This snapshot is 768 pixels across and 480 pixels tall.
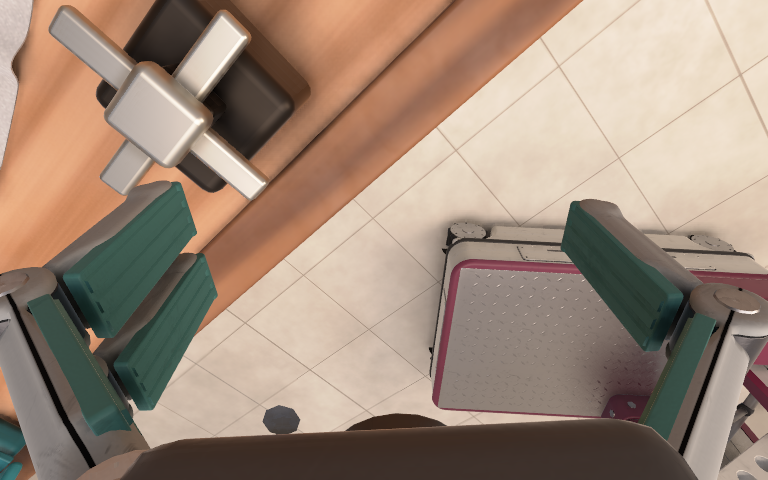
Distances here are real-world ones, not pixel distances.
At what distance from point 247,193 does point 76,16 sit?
0.325 ft

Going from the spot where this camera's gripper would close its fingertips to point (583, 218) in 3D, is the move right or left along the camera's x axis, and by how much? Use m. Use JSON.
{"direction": "right", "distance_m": 0.061}

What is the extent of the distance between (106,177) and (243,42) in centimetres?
10.2

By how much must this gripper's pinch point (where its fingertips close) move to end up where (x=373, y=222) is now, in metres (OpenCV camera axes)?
(-0.030, -0.048, 1.022)

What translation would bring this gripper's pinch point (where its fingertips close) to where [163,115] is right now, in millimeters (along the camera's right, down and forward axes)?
(-96, -52, 41)

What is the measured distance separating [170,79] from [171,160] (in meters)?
0.035

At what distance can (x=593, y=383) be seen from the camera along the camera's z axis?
1116mm

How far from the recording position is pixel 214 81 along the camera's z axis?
0.587 feet

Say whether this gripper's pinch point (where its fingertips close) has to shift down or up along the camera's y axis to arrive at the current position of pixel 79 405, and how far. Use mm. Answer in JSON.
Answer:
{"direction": "down", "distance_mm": 25}

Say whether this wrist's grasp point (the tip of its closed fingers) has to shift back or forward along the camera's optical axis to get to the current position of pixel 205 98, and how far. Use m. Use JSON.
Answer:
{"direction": "forward", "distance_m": 0.053}

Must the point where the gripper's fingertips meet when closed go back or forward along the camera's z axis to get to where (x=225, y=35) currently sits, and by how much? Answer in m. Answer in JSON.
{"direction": "forward", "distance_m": 0.036}

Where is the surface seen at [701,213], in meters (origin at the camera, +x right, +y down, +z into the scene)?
(0.883, -0.074, 1.109)

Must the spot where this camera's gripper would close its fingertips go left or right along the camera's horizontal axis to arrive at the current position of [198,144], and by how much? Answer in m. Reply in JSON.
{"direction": "left", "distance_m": 0.089}

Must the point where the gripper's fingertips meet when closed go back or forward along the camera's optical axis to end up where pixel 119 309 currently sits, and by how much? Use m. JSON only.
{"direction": "back", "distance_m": 0.042}

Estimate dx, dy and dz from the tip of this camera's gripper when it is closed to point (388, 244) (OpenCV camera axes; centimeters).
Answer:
(1.4, 1.6, 105.7)

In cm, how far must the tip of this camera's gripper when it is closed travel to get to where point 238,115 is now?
12.6

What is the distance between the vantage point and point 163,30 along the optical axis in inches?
7.54

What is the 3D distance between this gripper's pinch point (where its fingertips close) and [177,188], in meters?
0.064

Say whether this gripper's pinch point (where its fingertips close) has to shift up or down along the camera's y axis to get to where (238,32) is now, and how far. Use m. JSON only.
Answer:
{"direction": "up", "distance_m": 0.085}

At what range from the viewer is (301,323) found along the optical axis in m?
1.356
